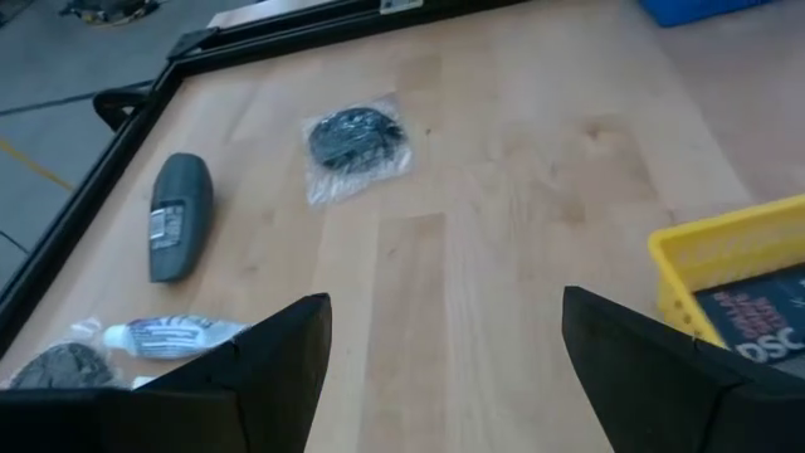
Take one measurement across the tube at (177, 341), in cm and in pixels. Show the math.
True size: about 2.8 cm
Endpoints: (177, 316), (177, 359)
Size in the image = 359 - 316 = 43 px
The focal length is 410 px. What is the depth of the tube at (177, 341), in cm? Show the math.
Depth = focal length * true size / size in the image = 410 * 2.8 / 43 = 26.7 cm
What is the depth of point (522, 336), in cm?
23.0
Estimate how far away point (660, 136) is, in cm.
28.7
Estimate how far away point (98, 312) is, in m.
0.33
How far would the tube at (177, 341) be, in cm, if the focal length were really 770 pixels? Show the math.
Depth = focal length * true size / size in the image = 770 * 2.8 / 43 = 50.1 cm
